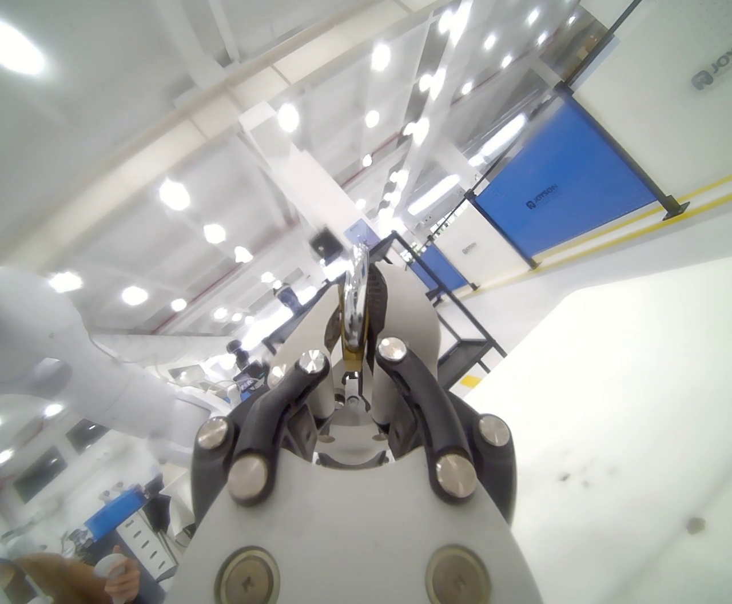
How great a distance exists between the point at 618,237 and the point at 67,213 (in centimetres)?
451.2

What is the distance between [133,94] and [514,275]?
4.103 metres

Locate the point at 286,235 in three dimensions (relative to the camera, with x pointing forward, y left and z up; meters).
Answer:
(5.072, 1.389, 0.964)

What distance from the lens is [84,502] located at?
12.479 ft

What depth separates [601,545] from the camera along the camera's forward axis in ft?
0.625

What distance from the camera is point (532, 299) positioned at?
2.374 metres

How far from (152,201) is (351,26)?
268.1cm

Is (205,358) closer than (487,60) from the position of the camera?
No

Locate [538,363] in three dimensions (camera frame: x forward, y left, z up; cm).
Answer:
(47.0, -31.0, -13.3)

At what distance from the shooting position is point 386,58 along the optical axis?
3.147 metres

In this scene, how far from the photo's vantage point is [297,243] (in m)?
5.406

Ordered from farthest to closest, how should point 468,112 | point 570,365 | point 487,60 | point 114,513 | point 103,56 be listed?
point 468,112, point 487,60, point 114,513, point 103,56, point 570,365

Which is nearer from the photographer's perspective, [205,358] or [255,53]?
[255,53]

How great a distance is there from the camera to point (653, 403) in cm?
25.6

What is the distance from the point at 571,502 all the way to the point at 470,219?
329.9cm

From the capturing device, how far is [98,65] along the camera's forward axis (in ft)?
5.877

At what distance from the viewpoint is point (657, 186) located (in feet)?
5.383
